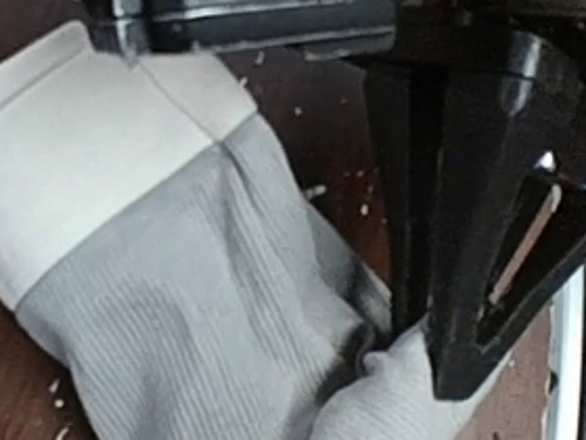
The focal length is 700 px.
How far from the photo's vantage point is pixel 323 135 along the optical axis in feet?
0.741

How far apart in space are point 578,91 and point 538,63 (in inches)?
0.59

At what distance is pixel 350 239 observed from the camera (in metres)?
0.211

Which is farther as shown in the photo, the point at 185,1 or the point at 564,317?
the point at 564,317

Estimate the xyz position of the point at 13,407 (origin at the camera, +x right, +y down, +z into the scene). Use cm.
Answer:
(-6.7, 4.7, 15.9)

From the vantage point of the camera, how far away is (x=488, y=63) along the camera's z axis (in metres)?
0.143

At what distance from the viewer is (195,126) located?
0.514 feet

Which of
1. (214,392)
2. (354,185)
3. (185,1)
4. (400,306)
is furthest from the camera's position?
(354,185)

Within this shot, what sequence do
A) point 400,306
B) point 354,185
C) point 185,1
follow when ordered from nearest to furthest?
point 185,1 → point 400,306 → point 354,185

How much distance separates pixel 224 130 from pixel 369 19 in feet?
0.163

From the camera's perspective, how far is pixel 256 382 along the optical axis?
0.158 metres

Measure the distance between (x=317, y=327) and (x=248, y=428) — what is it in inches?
1.20

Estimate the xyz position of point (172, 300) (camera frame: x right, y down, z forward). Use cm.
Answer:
(-2.6, 1.8, 15.3)

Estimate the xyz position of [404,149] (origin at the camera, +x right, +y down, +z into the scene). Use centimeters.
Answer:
(2.7, -1.7, 16.9)

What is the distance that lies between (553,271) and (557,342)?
64 mm

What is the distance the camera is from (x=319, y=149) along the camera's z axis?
0.731 ft

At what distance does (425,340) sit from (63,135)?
0.323ft

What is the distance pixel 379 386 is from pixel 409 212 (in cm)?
4.2

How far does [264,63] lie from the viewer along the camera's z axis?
0.232 metres

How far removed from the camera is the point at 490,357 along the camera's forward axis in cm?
17.1

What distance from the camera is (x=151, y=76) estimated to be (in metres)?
0.158

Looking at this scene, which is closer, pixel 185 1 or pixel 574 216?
pixel 185 1

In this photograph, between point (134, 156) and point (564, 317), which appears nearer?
point (134, 156)
